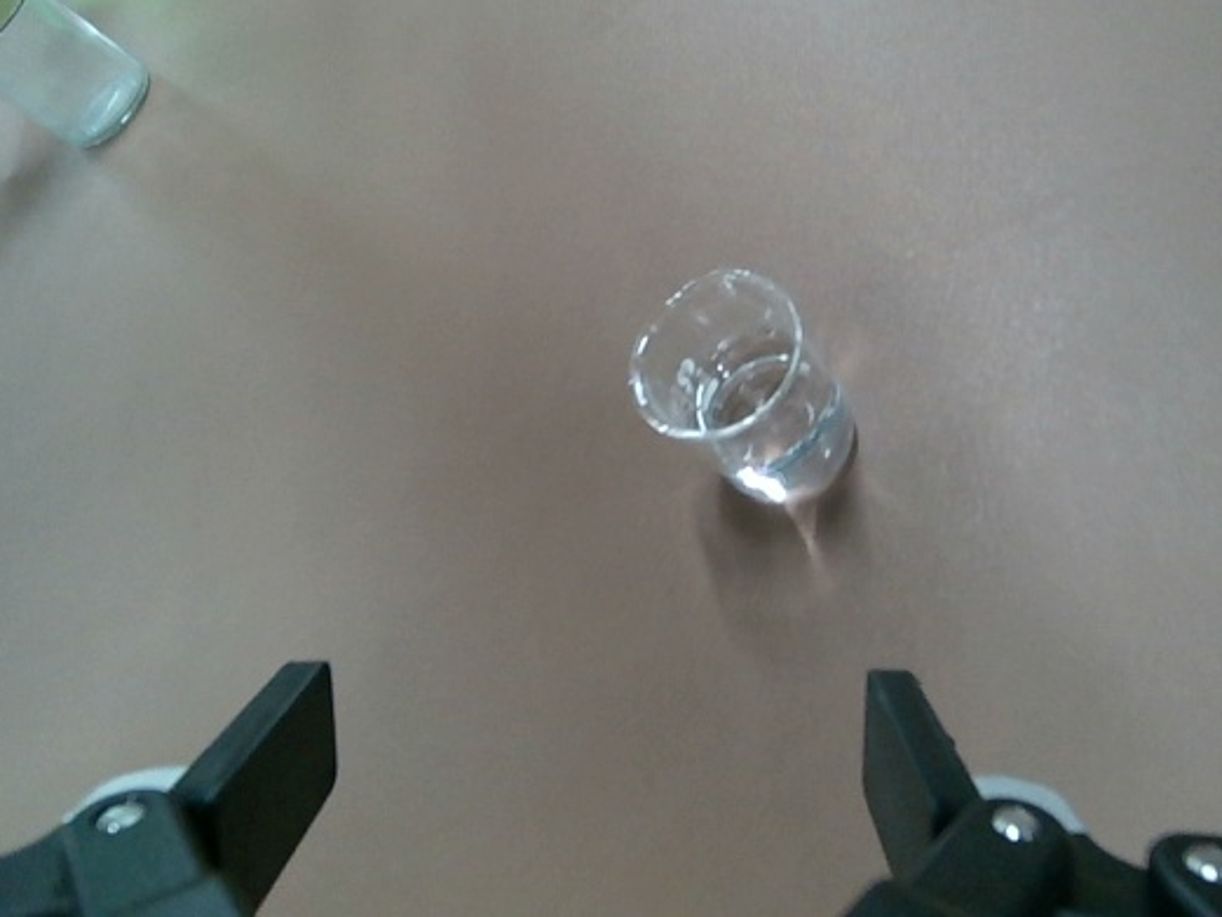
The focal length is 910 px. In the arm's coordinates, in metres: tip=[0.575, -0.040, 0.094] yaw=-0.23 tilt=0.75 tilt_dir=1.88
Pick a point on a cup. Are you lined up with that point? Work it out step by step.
Cup: at (732, 378)
Going straight down, the gripper lands at: (783, 740)
Gap right in the image ≈ 0.000 m
Gap up in the image ≈ 0.098 m
Image right, in the arm's axes = (cos(yaw), sin(yaw)) = (cos(-0.23), sin(-0.23)) = (0.974, -0.228)
Image up, in the arm's axes = (-sin(yaw), cos(yaw)) = (0.228, 0.974)
Move = gap right × image right + gap up × image up = 0.000 × (0.974, -0.228) + 0.098 × (0.228, 0.974) = (0.022, 0.095) m
New position = tip + move = (0.575, -0.040) + (0.022, 0.095) = (0.597, 0.055) m
Length of the move = √(0.022² + 0.095²) = 0.098 m
Lined up (within 0.02 m)? 0.098 ≥ 0.02, so no
